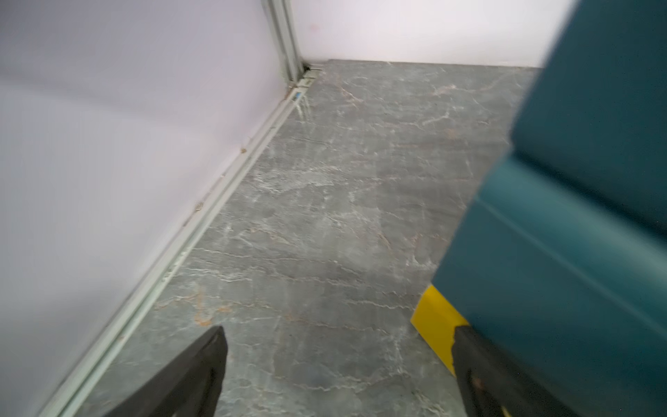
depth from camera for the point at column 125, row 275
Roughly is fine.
25 centimetres
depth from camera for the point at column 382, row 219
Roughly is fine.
22 centimetres
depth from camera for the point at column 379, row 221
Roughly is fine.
22 centimetres
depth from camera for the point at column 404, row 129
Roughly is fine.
29 centimetres
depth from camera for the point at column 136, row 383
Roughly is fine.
17 centimetres
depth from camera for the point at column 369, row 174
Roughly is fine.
26 centimetres
